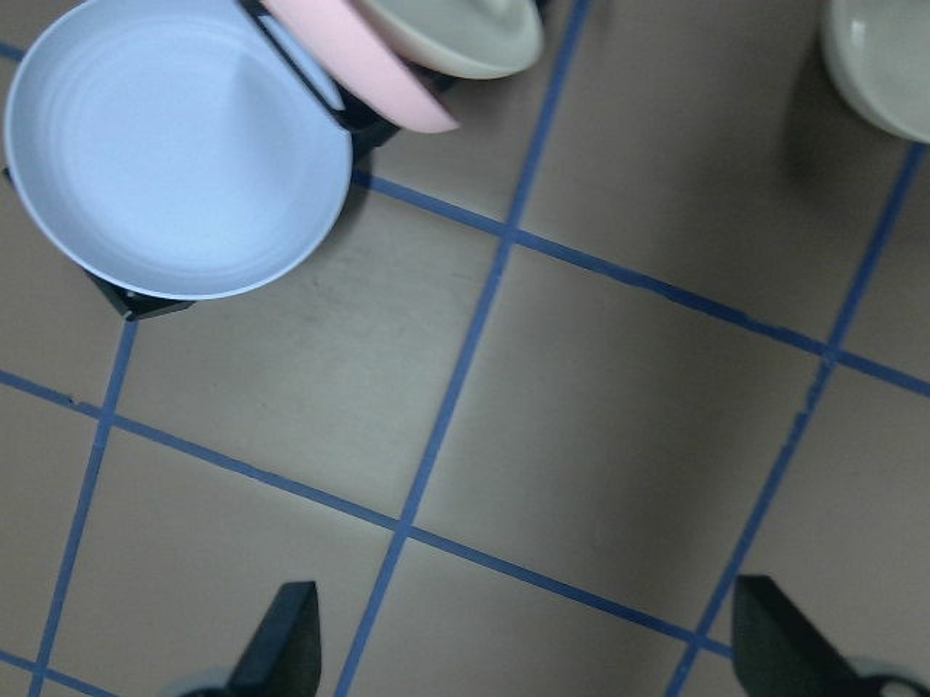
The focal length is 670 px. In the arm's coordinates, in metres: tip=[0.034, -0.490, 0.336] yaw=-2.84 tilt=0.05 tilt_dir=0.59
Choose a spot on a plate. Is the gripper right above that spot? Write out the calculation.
Plate: at (179, 163)
Where the gripper would land: (513, 368)
Error right in the image ≈ -0.230 m
Error up in the image ≈ 0.151 m
Image right, in the arm's axes = (cos(yaw), sin(yaw)) = (cos(-2.84), sin(-2.84)) = (-0.955, -0.297)
Image up, in the arm's axes = (-sin(yaw), cos(yaw)) = (0.297, -0.955)
Move = error right · image right + error up · image up = -0.230 · (-0.955, -0.297) + 0.151 · (0.297, -0.955) = (0.264, -0.076) m
Goal = tip + move = (0.034, -0.490) + (0.264, -0.076) = (0.298, -0.566) m
Length of the move = √(0.264² + (-0.076)²) = 0.275 m
Lined up (within 0.02 m)? 0.275 ≥ 0.02, so no
